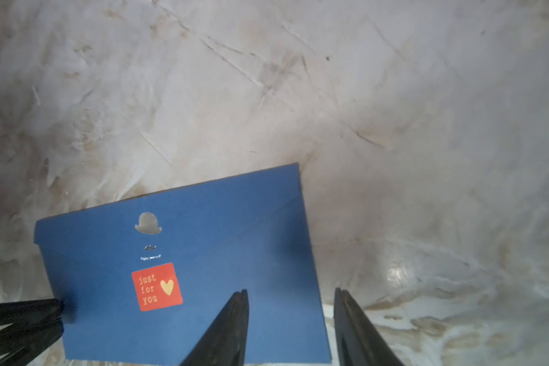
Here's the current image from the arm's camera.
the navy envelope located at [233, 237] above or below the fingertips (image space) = above
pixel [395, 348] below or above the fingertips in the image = below
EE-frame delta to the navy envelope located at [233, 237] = 3.7 cm to the left; 0.3 cm up; 3.7 cm forward
